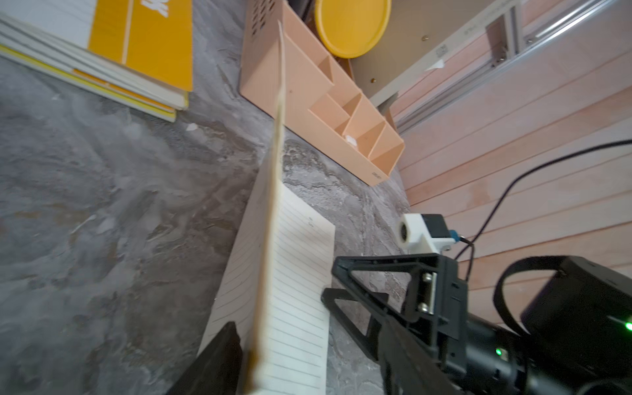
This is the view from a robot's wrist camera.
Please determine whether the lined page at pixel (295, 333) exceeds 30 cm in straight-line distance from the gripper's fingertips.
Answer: nope
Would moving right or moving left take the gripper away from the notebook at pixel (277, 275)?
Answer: right
